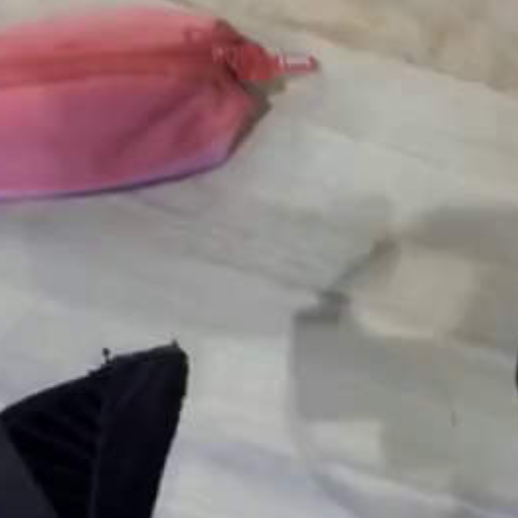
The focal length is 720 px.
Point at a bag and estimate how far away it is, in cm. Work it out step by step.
Pixel: (22, 105)
Opposite edges: (21, 25), (50, 197)
Span in the image = √((50 - 21)² + (197 - 25)²) = 174 px
Physical span ≈ 8.2 cm
Distance = focal length × physical span / span in the image = 720 × 8.2 / 174 = 33.9 cm
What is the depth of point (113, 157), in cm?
35.5
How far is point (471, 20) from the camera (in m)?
0.387
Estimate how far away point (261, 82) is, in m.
0.395
